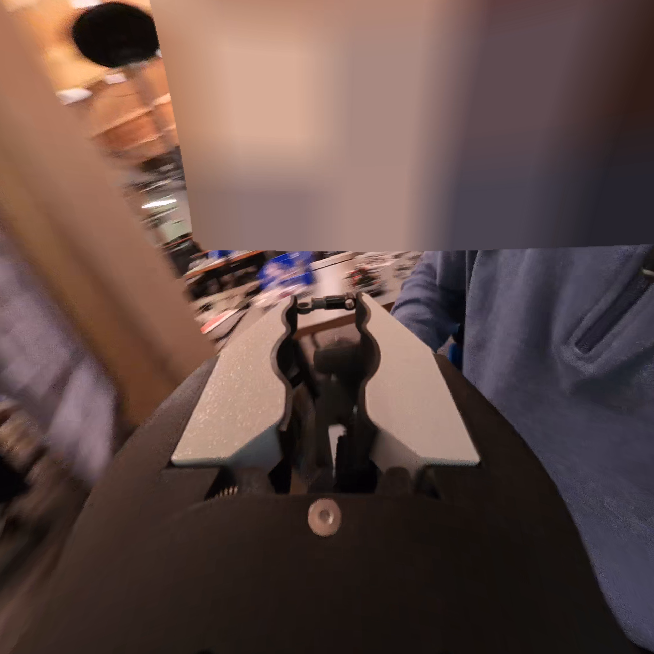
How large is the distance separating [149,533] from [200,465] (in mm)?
14

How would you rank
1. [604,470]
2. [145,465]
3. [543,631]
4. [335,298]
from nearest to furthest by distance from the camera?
1. [543,631]
2. [145,465]
3. [335,298]
4. [604,470]

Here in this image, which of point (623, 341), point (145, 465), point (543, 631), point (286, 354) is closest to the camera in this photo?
point (543, 631)

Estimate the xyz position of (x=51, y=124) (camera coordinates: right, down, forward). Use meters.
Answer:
(-0.425, -0.312, 0.423)

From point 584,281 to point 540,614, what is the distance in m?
0.24

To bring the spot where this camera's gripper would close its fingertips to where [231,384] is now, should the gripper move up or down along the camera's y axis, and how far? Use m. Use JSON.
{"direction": "down", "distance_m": 0.033}

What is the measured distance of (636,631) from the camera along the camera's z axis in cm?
19.7

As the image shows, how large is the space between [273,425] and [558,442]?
26.8 cm

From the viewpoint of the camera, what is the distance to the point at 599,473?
20.3 cm

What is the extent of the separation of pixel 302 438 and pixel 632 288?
1263 millimetres

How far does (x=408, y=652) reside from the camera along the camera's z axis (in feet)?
0.12

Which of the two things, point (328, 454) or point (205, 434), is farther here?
point (328, 454)

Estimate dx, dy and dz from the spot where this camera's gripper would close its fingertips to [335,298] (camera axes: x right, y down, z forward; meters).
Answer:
(0.004, 0.001, -0.008)

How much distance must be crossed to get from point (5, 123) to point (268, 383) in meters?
0.58

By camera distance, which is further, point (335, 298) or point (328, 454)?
point (328, 454)

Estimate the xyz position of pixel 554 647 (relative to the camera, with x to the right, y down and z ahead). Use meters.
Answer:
(0.030, 0.043, 0.036)

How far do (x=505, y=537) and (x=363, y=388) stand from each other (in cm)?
4.3

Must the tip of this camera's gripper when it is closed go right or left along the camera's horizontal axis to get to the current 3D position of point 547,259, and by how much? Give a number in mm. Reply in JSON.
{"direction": "right", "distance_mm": 185}

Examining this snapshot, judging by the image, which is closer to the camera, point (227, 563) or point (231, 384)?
point (227, 563)

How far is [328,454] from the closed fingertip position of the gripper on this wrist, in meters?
0.17

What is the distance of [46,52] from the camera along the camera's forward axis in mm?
3204

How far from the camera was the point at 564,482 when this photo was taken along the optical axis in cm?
22.3

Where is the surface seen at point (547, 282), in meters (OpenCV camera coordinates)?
(0.186, -0.037, 0.231)

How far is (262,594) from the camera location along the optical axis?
0.134ft

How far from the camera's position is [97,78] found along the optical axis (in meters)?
3.39

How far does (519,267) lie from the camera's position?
0.26m

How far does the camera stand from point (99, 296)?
1.500 ft
